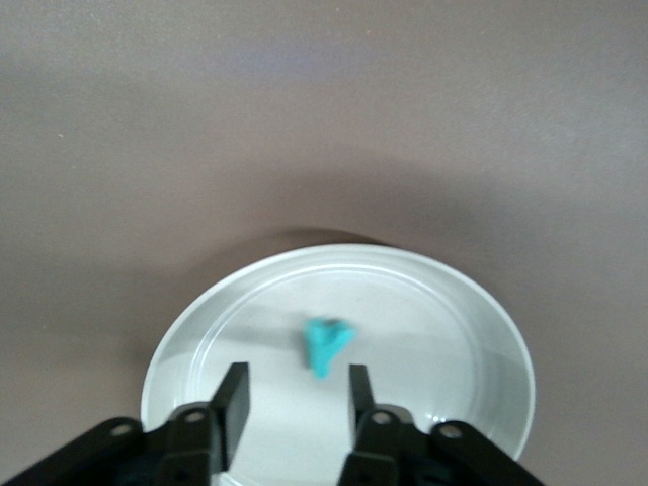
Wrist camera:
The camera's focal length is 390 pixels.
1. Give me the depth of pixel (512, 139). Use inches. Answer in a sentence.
Along the camera's viewing axis, pixel (512, 139) is 7.2in out.
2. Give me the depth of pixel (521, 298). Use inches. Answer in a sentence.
Along the camera's viewing axis, pixel (521, 298) is 8.2in out.
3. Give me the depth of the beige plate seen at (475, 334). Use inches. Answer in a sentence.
Along the camera's viewing axis, the beige plate seen at (475, 334) is 7.8in out.
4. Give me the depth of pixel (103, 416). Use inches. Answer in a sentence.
Along the camera's viewing axis, pixel (103, 416) is 8.5in out.
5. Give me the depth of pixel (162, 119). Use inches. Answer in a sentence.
Along the camera's viewing axis, pixel (162, 119) is 6.7in out.
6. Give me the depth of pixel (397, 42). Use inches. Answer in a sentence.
Along the camera's viewing axis, pixel (397, 42) is 6.6in out.
